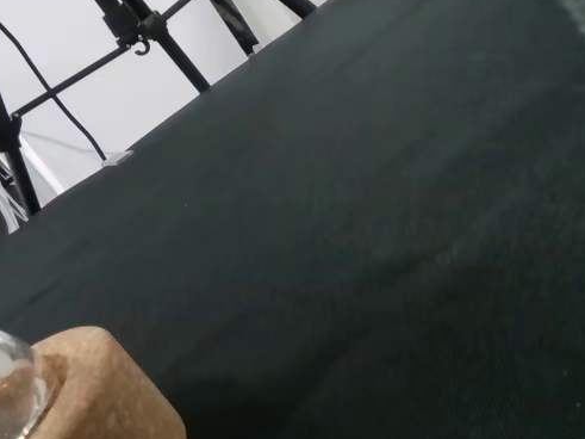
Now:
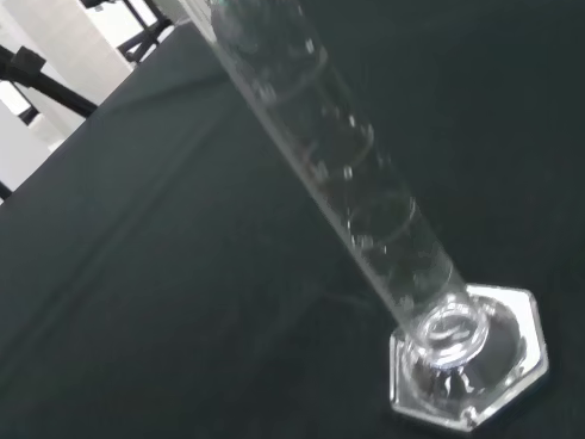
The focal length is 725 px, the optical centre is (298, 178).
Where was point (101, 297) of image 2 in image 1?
[272, 137]
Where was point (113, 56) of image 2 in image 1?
hidden
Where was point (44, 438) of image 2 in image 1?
[174, 254]
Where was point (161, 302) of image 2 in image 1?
[333, 132]
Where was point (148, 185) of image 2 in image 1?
[349, 46]
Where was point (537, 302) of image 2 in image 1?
out of view
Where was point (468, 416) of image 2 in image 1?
out of view
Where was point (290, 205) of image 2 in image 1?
[516, 23]
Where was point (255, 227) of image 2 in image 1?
[464, 50]
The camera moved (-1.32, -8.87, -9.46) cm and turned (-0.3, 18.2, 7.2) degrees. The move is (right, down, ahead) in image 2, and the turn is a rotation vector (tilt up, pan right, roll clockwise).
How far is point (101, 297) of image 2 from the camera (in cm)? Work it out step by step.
Match in image 1: (272, 137)
Lens distortion: small
Without the rotation = (272, 137) rotated by (0.3, -18.2, -7.2) degrees = (25, 149)
Shift in y = 149 - 297 = -148 px
Pixels from centre = 149 - 178 = -29 px
Depth = (focal length * move down - pixels from centre * move ahead) / shift = (725 * (-8.87) - (-29) * (-9.46)) / (-148) = (-6430.75 - 274.34) / (-148) = -6705.09 / (-148) = 45.3 cm
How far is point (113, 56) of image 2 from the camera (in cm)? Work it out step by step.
Match in image 1: hidden, so can't triangulate
Estimated depth: about 298.0 cm
